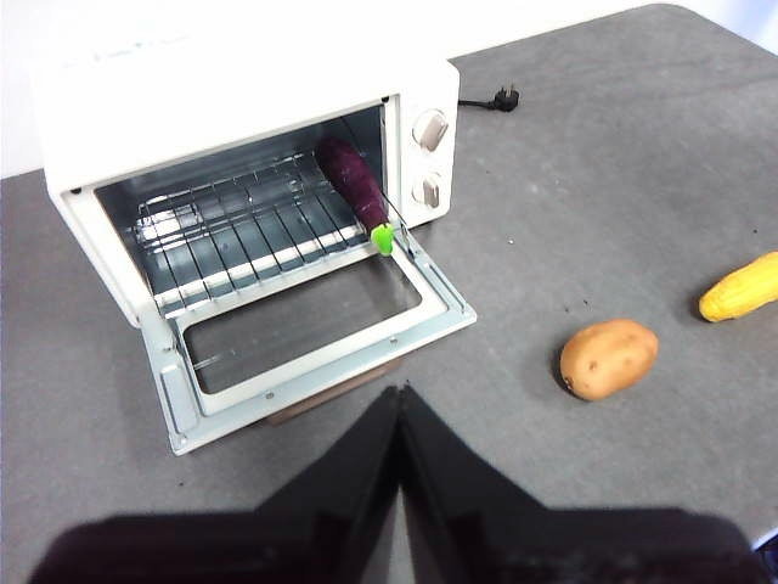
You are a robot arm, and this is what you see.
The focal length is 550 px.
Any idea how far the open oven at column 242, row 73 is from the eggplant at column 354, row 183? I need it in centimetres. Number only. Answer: 14.1
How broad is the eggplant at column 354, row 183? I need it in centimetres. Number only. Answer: 3.8
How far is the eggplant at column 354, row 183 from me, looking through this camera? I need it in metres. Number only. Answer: 0.550
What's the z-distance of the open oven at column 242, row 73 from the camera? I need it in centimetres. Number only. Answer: 51.0
